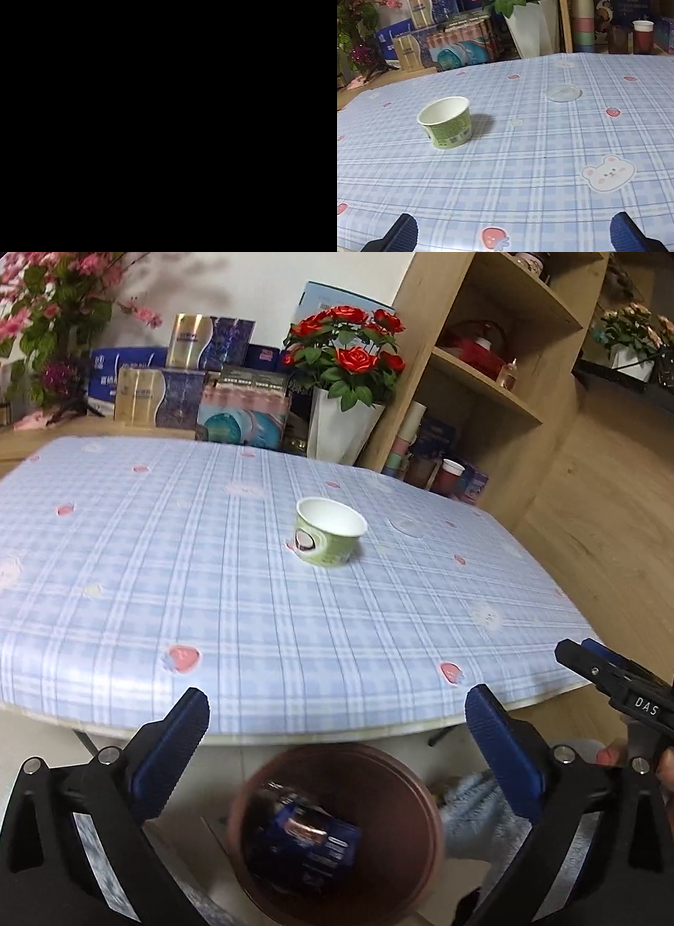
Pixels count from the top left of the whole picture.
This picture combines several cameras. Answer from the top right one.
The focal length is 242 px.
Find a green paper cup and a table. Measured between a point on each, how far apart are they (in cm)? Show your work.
Green paper cup: at (447, 122), depth ≈ 33.2 cm
Table: at (651, 118), depth ≈ 34.1 cm
Offset across the image ≈ 31.5 cm
Depth offset = 34.1 - 33.2 = 0.9 cm
Straight-line distance = √(offset across the image² + depth offset²) = √(31.5² + 0.9²) = 31.5 cm
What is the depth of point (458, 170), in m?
0.323
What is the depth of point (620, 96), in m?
0.409
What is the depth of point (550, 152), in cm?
32.0
